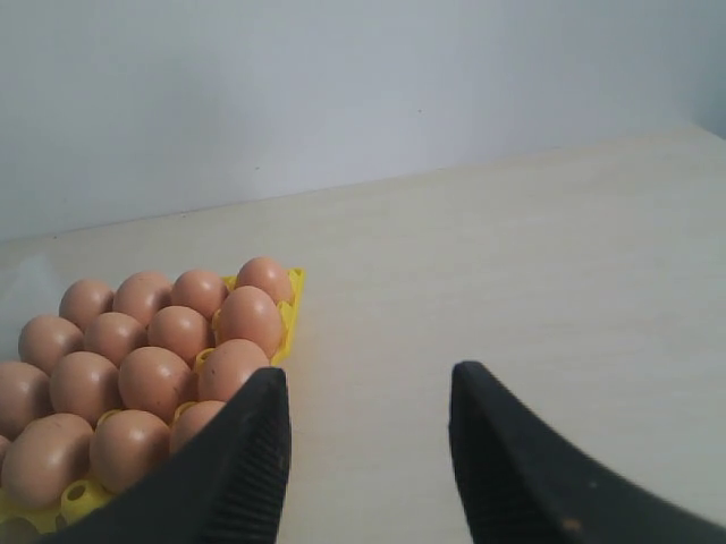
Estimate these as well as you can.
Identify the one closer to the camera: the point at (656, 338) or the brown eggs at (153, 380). The brown eggs at (153, 380)
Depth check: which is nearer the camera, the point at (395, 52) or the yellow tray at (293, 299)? The yellow tray at (293, 299)
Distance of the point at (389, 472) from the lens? Roughly 33.2cm
